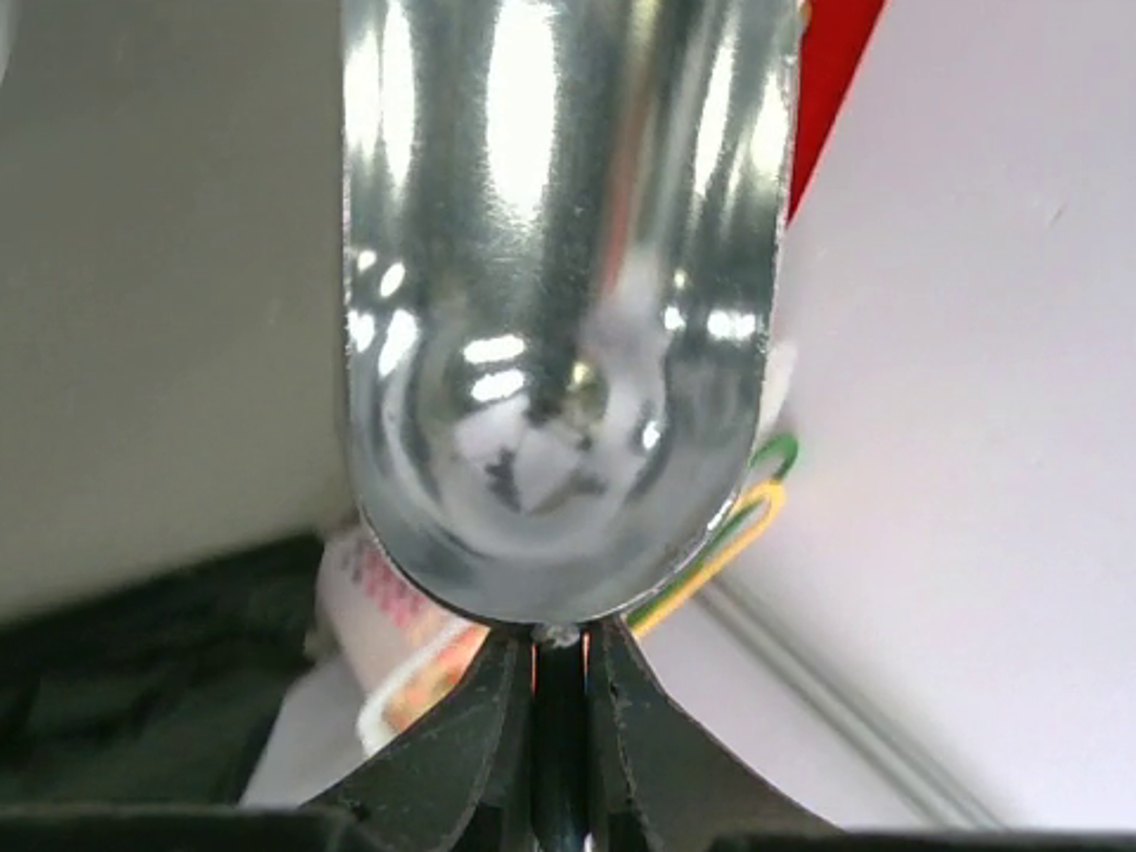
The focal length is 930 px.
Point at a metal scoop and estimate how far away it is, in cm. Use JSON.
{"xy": [566, 93], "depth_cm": 9.9}
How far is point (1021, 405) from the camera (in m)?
0.576
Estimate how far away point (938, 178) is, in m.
0.546
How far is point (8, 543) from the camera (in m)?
0.356
